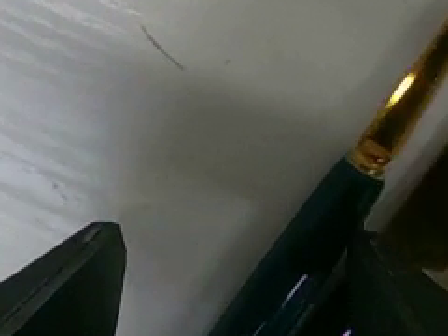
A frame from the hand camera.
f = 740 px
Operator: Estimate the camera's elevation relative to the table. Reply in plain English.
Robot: The camera is 14.2 cm above the table.
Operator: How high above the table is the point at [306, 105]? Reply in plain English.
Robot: Measured up from the table, the point at [306, 105] is at 0.0 cm.
